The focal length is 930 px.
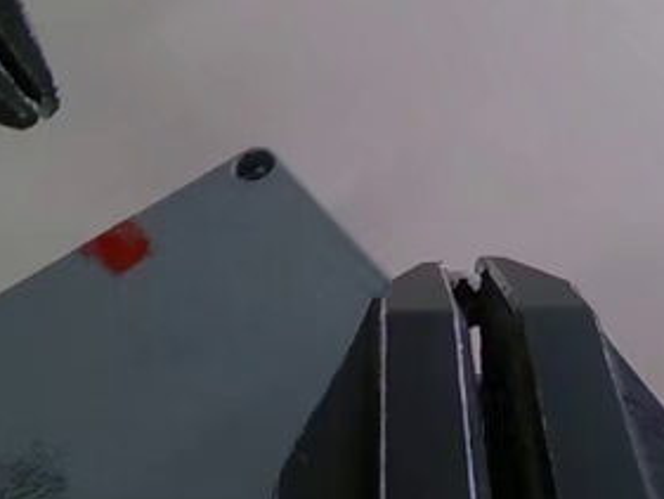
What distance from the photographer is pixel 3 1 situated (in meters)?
0.169

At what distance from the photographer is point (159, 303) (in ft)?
0.485

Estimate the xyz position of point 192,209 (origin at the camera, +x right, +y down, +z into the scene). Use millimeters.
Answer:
(-24, -7, 159)

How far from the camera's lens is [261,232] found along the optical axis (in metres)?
0.154

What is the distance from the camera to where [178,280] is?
5.90 inches

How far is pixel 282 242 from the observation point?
0.497 feet

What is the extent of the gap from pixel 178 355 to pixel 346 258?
0.098 ft

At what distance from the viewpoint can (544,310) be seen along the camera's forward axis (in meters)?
0.078

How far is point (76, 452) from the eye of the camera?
5.27 inches

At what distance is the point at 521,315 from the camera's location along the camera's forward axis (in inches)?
3.06

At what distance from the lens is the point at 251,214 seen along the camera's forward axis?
0.157 m

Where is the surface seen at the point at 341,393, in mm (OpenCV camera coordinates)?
(1, 12, 74)

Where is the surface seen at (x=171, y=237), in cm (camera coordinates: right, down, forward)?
(-2.7, -0.2, 15.6)
